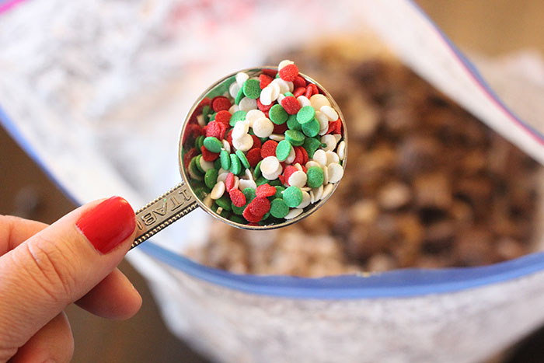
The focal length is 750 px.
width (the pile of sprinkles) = 4.4 centimetres.
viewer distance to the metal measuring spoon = 19.9 centimetres.
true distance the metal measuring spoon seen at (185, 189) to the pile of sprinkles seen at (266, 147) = 2.5 centimetres.
